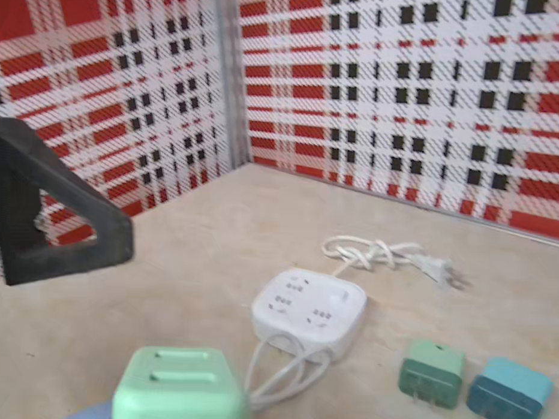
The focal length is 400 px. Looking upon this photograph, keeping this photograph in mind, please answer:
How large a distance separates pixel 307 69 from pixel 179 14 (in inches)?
9.99

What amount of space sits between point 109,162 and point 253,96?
33.0 centimetres

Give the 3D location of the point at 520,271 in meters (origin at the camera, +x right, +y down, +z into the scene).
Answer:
(0.252, 0.067, 0.524)

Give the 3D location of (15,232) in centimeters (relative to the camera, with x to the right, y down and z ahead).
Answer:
(-10.9, 0.8, 14.6)

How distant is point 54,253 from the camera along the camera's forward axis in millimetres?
143

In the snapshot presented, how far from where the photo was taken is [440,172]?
701 millimetres

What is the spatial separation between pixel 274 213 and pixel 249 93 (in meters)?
0.309

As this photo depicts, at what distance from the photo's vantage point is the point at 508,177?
64.6 centimetres

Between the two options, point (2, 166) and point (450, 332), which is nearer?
point (2, 166)

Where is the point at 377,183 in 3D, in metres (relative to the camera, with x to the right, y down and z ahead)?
(0.156, -0.038, 0.773)

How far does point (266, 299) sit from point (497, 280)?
0.252 metres

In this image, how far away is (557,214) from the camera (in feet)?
2.051

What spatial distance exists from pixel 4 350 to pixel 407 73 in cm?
65.7

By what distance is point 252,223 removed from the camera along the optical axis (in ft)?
2.128

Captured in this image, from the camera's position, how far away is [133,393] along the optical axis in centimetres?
6.7

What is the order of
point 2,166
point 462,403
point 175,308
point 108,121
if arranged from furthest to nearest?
point 108,121 → point 175,308 → point 462,403 → point 2,166

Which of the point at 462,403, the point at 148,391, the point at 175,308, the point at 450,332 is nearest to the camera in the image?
the point at 148,391

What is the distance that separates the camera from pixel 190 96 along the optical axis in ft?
2.670

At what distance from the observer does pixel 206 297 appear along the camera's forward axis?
0.490 metres

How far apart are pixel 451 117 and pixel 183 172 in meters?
0.472

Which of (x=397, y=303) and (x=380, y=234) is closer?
(x=397, y=303)

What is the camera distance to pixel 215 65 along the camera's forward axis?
0.842 m

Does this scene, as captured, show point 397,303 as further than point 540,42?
No
